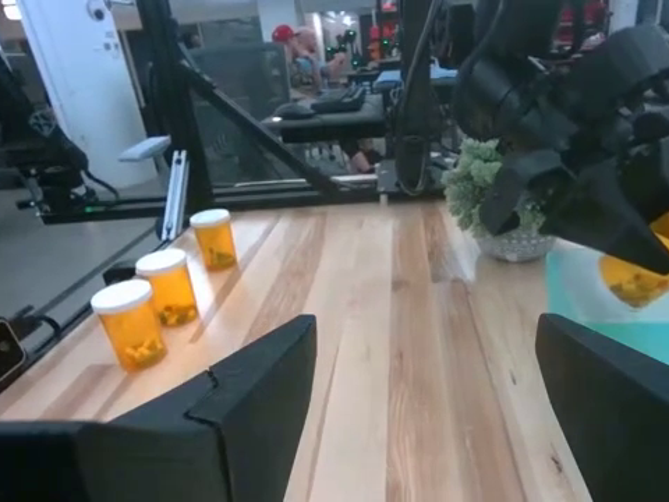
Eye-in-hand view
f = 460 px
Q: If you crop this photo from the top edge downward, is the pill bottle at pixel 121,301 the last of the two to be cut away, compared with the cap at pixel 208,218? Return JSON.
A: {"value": "yes"}
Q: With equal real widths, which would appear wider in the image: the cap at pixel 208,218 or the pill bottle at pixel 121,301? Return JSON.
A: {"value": "the pill bottle"}
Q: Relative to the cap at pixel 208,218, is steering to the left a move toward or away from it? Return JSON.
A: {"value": "toward"}
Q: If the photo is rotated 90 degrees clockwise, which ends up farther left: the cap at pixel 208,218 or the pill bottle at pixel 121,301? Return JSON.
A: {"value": "the pill bottle"}
